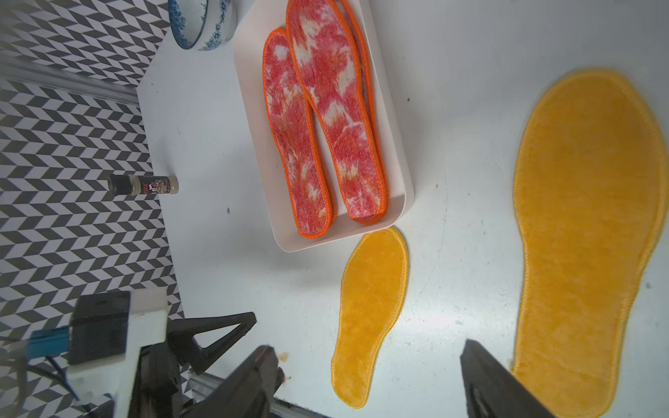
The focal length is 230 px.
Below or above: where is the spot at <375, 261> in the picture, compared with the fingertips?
above

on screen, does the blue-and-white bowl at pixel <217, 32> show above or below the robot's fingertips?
above

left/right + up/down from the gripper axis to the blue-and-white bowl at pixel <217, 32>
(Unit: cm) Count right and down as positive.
-20, -16

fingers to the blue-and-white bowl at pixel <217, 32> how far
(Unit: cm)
44

